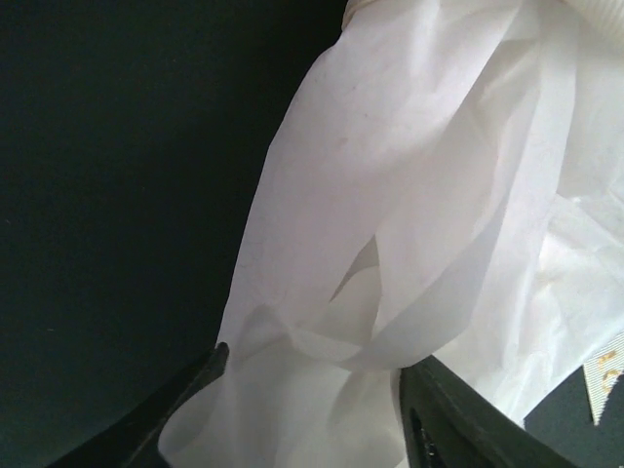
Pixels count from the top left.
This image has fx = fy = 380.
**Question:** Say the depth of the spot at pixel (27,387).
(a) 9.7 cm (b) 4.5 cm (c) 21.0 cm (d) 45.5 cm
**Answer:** a

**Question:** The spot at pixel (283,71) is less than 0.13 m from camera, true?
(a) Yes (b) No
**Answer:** a

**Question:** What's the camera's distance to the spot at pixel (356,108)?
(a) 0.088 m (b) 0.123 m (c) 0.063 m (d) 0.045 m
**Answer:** a

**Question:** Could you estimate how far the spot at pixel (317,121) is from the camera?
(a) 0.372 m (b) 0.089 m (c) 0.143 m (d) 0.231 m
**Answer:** b

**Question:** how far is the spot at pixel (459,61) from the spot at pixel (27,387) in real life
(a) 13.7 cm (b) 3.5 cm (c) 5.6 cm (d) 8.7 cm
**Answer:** a

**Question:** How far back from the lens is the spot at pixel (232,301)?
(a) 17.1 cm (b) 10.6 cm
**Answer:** b

